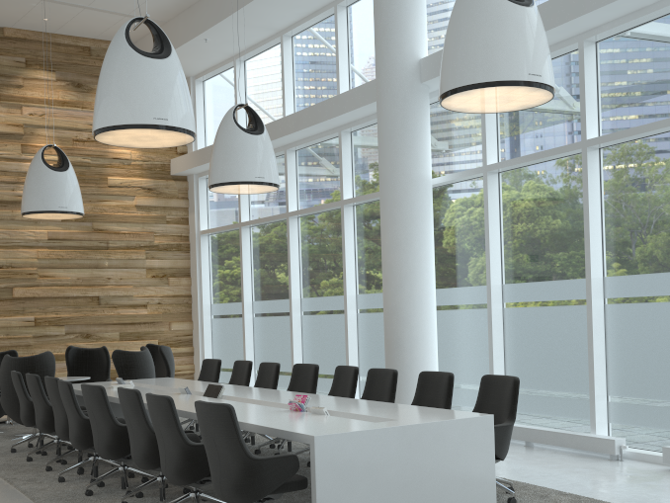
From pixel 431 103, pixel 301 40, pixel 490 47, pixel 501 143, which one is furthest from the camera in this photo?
pixel 301 40

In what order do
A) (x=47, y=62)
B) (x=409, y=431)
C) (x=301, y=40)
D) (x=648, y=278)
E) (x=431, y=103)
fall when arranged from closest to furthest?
(x=409, y=431) < (x=648, y=278) < (x=431, y=103) < (x=301, y=40) < (x=47, y=62)

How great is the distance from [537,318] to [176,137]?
451cm

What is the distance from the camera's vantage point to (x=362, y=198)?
12.6 metres

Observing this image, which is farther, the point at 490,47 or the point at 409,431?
the point at 490,47

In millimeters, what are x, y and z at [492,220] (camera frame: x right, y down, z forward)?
(1855, -357, 10312)

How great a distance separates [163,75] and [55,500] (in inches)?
145

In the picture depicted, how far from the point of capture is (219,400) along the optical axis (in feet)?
26.6

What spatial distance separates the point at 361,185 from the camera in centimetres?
1294

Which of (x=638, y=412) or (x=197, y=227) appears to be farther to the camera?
(x=197, y=227)

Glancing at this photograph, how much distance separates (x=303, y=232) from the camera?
14.3 meters

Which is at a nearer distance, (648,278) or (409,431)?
(409,431)

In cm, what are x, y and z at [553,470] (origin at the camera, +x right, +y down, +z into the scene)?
(201, 201, 788)

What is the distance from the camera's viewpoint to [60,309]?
15.8m

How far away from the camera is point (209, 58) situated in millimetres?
16018

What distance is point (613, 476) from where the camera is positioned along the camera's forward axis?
7.49 meters

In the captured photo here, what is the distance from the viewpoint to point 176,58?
773cm

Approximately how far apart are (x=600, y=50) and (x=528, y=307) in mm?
2862

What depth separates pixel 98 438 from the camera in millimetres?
7569

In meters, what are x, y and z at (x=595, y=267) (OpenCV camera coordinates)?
(2.66, 0.16, 8.90)

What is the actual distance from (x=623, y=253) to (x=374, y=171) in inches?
186

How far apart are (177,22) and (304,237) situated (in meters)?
4.42

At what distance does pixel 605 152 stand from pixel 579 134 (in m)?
0.43
